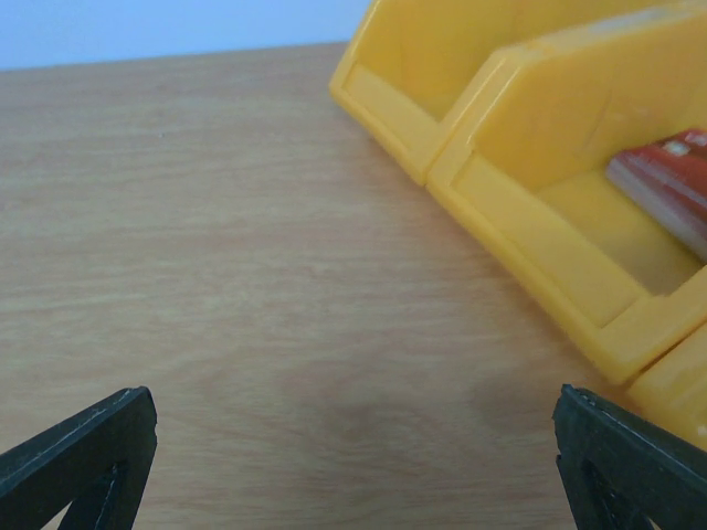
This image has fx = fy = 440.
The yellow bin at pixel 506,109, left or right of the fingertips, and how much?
6.6 cm to the right
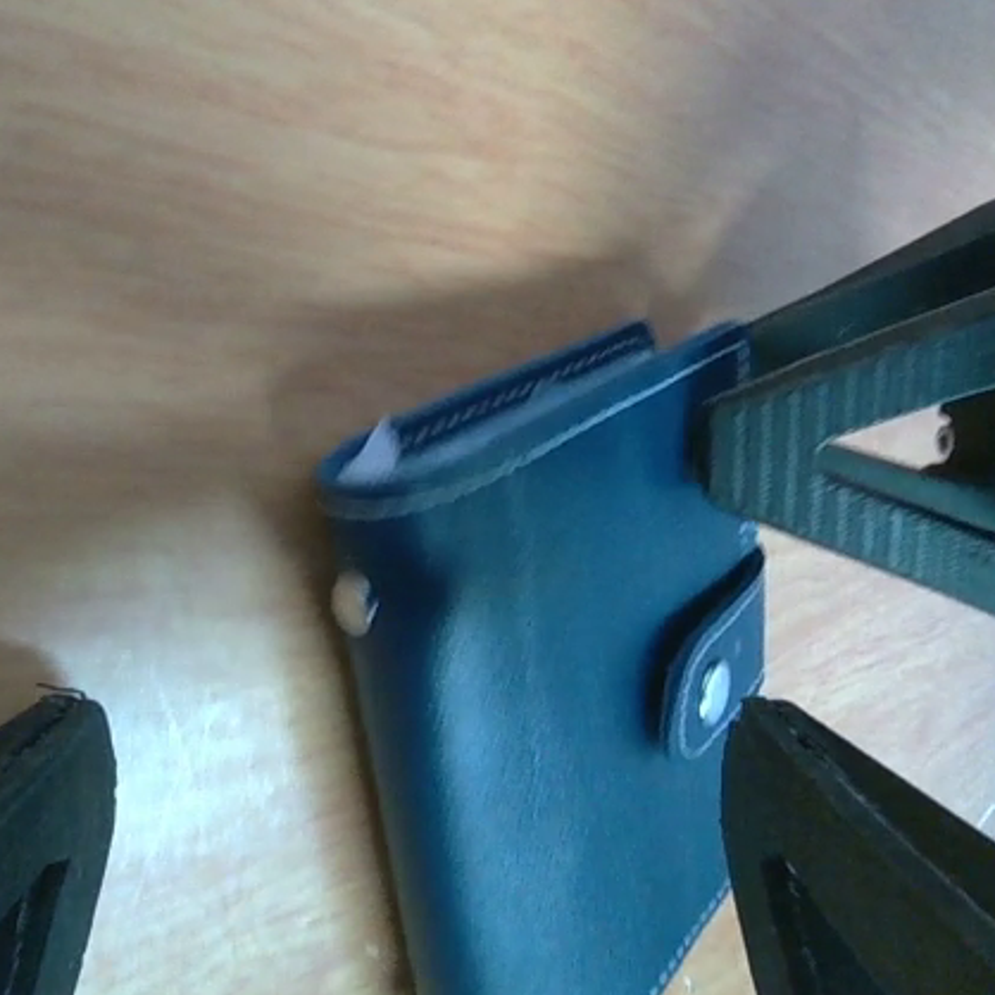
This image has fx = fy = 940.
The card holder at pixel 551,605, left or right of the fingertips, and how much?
1.7 cm to the right
